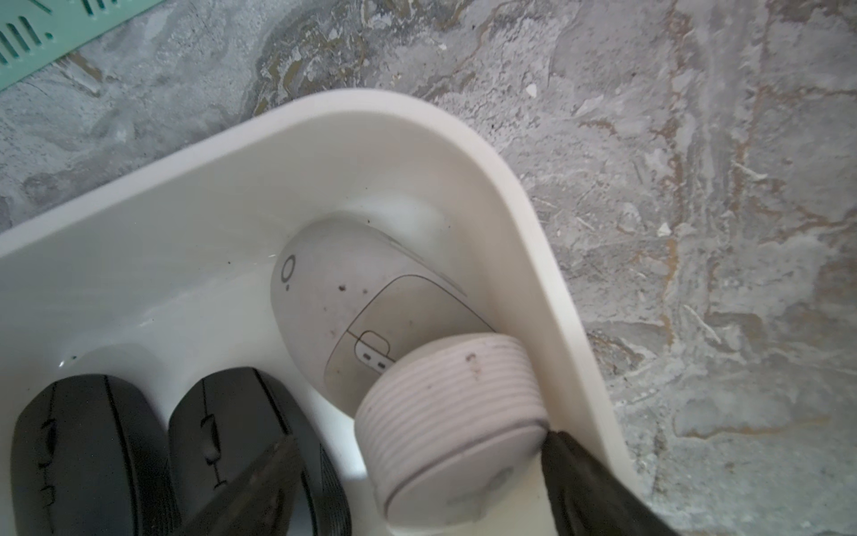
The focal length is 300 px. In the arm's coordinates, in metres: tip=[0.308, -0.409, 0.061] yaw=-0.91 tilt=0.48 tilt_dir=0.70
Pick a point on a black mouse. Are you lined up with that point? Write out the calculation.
Black mouse: pixel (90, 473)
Going straight down, the gripper lands at: (423, 390)
Error right in the picture ~ -0.136 m
Error up in the picture ~ -0.023 m
Picture right, in the arm's axes = (cos(yaw), sin(yaw)) = (cos(-0.91), sin(-0.91)) = (0.614, -0.790)
Picture up, in the arm's axes = (-sin(yaw), cos(yaw)) = (0.790, 0.614)
Move = error right * picture right + error up * picture up = -0.136 * (0.614, -0.790) + (-0.023) * (0.790, 0.614) = (-0.102, 0.093) m
Target = tip + move = (0.308, -0.409) + (-0.102, 0.093) = (0.206, -0.316) m
Distance to move = sqrt((-0.102)**2 + 0.093**2) = 0.138 m
Lined up (within 0.02 m)? 0.138 >= 0.02, so no
